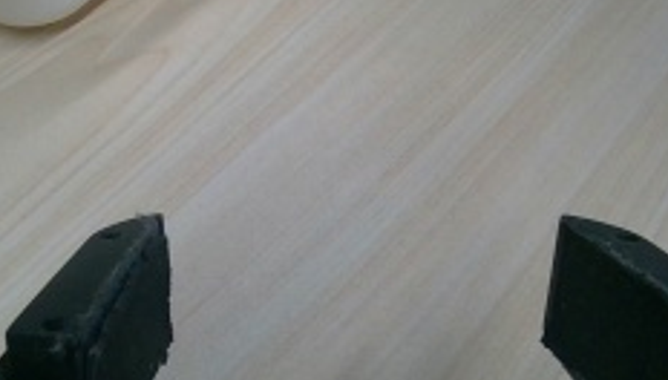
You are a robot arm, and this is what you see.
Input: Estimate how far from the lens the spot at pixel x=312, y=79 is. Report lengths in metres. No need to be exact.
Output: 0.20 metres
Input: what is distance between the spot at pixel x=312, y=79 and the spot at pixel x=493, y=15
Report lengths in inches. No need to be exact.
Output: 3 inches
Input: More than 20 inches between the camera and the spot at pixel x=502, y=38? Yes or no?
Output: No
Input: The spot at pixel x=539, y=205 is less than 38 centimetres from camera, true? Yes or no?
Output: Yes
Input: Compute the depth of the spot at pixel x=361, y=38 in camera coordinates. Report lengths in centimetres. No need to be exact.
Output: 21 centimetres
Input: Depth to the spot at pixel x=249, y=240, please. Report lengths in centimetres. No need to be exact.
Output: 17 centimetres
